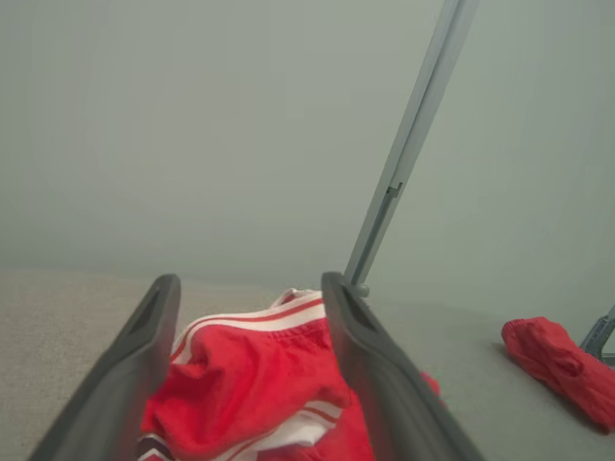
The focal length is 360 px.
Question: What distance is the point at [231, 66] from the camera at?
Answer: 61.9 cm.

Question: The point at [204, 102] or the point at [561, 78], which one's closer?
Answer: The point at [204, 102].

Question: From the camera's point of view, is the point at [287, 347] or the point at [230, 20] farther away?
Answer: The point at [230, 20].

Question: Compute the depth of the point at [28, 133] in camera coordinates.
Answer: 53.9 cm.

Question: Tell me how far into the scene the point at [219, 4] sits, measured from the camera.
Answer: 57.8 cm.

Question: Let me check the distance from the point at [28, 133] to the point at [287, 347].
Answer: 60.3 cm.

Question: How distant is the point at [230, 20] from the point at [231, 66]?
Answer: 6.7 cm.

